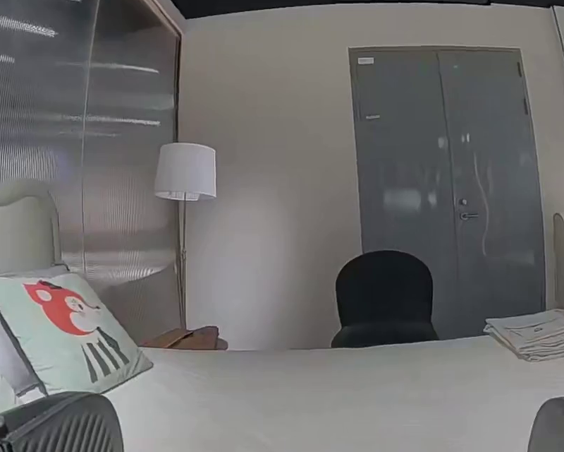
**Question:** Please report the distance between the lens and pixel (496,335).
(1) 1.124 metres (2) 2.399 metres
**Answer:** 1

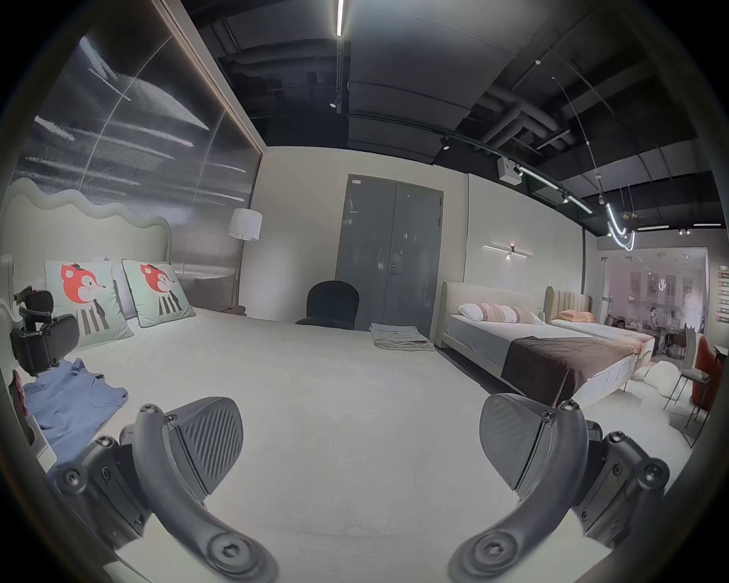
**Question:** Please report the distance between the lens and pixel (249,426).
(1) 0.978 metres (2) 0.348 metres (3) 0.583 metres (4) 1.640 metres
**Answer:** 2

